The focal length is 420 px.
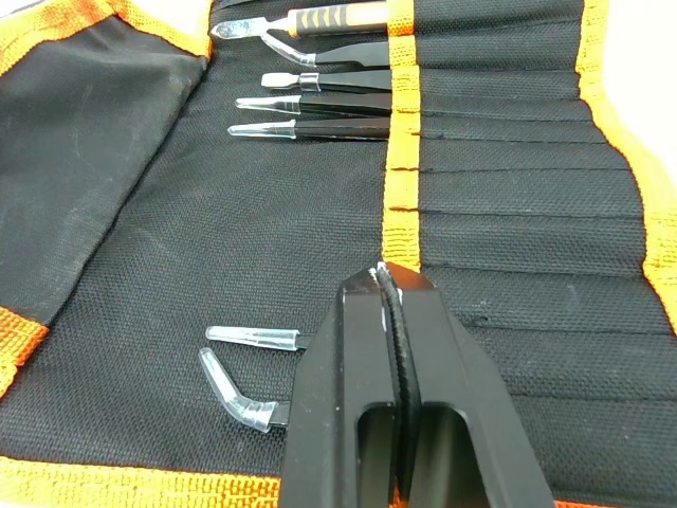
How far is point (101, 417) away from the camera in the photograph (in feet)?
0.312

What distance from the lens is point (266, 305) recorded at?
0.108m

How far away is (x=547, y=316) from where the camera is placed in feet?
0.319

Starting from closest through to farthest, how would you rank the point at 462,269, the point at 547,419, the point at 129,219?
the point at 547,419 < the point at 462,269 < the point at 129,219

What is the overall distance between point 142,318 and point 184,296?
1.2cm

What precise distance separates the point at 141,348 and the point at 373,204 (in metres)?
0.074

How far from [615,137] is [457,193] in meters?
0.056

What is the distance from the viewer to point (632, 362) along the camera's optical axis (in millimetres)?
90

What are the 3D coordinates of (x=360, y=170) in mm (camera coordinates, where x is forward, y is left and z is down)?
(134, -7, -26)

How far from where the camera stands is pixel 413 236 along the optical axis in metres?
0.113

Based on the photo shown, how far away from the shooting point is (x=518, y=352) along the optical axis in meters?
0.093

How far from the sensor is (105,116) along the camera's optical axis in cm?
15.4

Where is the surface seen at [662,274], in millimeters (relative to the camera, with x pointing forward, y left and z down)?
(100, -79, 6)

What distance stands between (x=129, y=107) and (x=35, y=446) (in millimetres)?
119

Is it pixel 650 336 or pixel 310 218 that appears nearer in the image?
pixel 650 336

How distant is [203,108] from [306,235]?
0.082 m

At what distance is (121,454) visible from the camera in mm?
90

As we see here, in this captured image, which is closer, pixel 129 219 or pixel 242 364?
pixel 242 364

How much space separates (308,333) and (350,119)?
3.16 inches

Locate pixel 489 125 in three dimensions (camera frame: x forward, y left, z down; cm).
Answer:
(13.7, -5.0, -4.2)

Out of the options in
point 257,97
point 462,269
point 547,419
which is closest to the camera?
point 547,419

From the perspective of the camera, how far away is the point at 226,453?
0.088 metres

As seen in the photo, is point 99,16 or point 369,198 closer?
point 369,198
